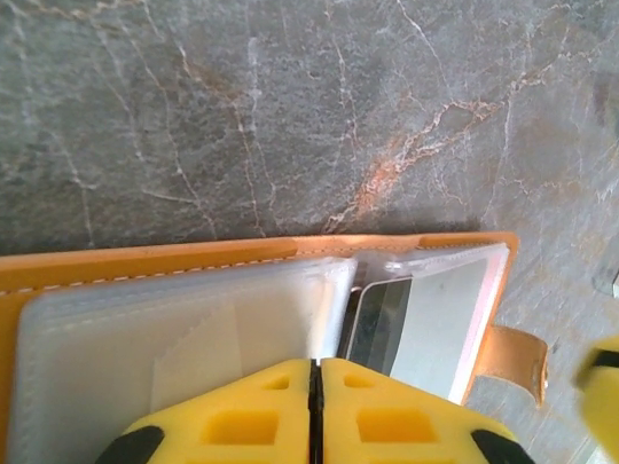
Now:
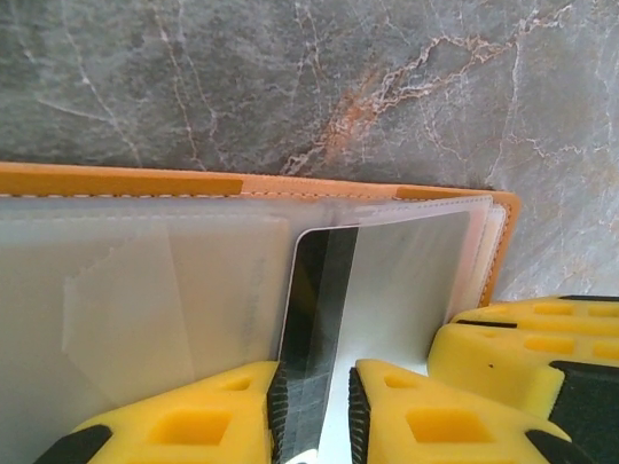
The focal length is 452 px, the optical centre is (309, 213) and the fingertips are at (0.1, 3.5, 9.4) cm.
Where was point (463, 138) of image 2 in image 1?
[465, 185]
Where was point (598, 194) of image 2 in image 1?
[571, 220]
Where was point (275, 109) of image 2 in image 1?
[321, 178]
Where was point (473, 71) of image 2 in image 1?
[474, 128]
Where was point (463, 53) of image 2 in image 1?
[467, 114]
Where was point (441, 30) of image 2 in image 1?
[451, 97]
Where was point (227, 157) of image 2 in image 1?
[282, 222]
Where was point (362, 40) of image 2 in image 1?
[390, 113]
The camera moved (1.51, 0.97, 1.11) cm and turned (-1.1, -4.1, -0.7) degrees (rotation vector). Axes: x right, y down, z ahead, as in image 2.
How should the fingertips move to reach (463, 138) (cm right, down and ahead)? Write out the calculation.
Same point in image 1: (465, 185)
Lens distortion: small
Corrected for the turn = (465, 185) rotated by (1.1, 4.1, 0.7) degrees = (503, 178)
Parallax in x = 503 - 463 = 40 px
Pixels from centre = 503 - 309 = 194 px
Depth = (focal length * move right - pixels from centre * move ahead) / parallax = (452 * 1.51 - 194 * 1.11) / 40 = (682.52 - 215.34) / 40 = 467.18 / 40 = 11.7 cm
Right of the camera = (x - centre x) * depth / focal length = (463 - 309) * 11.7 / 452 = 4.0 cm
Down from the camera = (y - centre y) * depth / focal length = (138 - 213) * 11.7 / 452 = -1.9 cm
Offset = (right, down, depth) - fingertips = (4.0, -1.9, 11.7) - (0.1, 3.5, 9.4) = (3.9, -5.4, 2.3) cm
Is that point where the fingertips would close? no
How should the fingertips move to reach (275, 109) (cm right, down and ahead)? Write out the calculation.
Same point in image 1: (321, 178)
Lens distortion: small
Corrected for the turn = (321, 178) rotated by (1.1, 4.1, 0.7) degrees = (354, 169)
Parallax in x = 354 - 275 = 79 px
Pixels from centre = 354 - 309 = 45 px
Depth = (focal length * move right - pixels from centre * move ahead) / parallax = (452 * 1.51 - 45 * 1.11) / 79 = (682.52 - 49.95) / 79 = 632.57 / 79 = 8.0 cm
Right of the camera = (x - centre x) * depth / focal length = (275 - 309) * 8.0 / 452 = -0.6 cm
Down from the camera = (y - centre y) * depth / focal length = (109 - 213) * 8.0 / 452 = -1.8 cm
Offset = (right, down, depth) - fingertips = (-0.6, -1.8, 8.0) - (0.1, 3.5, 9.4) = (-0.7, -5.3, -1.4) cm
Is that point where the fingertips would close? no
